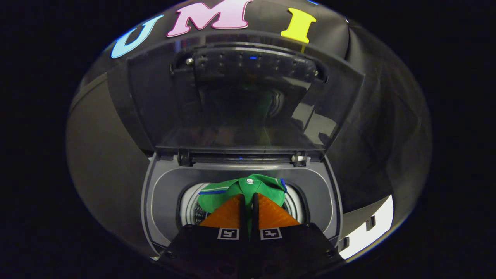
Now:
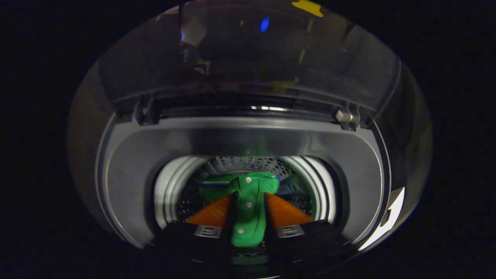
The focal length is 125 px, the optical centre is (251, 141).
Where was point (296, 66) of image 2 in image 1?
[273, 133]
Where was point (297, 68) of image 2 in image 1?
[274, 134]
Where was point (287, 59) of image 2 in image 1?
[266, 130]
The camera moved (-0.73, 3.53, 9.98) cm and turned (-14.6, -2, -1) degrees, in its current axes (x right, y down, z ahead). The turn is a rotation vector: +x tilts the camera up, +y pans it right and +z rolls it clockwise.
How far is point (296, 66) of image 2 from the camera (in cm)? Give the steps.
Match in image 1: (273, 133)
Lens distortion: too large to triangulate
Estimated depth ≈ 12.4 cm
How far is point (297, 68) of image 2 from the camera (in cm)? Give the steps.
Match in image 1: (274, 134)
Lens distortion: too large to triangulate
Estimated depth ≈ 12.6 cm
